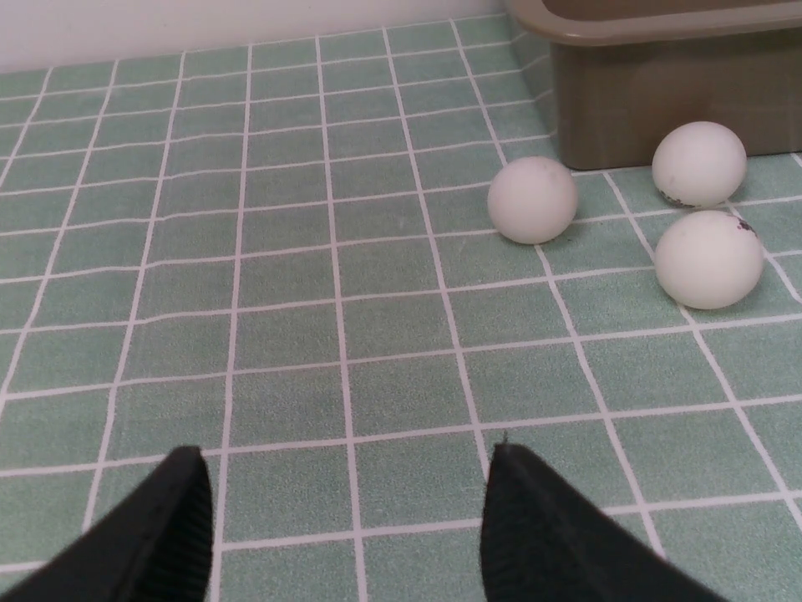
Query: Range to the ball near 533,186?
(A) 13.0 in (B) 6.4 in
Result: A
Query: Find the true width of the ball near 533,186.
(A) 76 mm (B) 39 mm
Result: B
